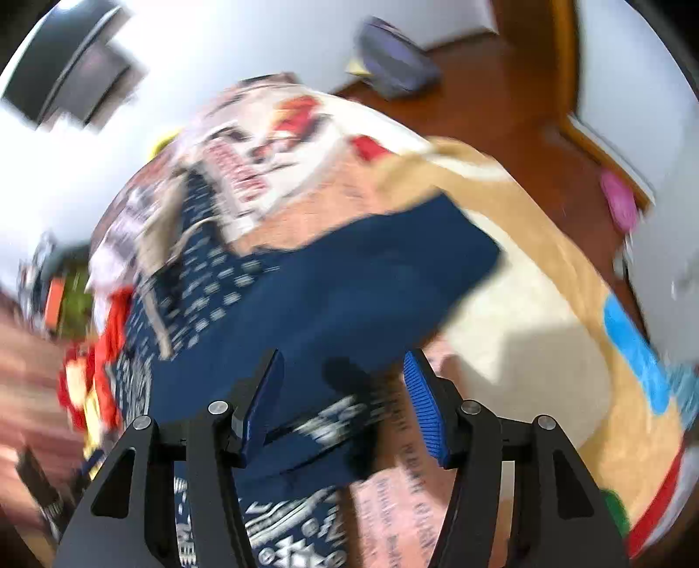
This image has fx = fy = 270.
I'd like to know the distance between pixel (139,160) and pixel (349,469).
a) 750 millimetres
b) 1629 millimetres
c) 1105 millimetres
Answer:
b)
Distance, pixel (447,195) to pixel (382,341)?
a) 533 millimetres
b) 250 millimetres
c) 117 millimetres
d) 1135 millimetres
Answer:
c)
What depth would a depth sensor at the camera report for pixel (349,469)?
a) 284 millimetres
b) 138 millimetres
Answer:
b)
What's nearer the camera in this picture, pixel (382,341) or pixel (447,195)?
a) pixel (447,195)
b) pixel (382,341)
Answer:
b)
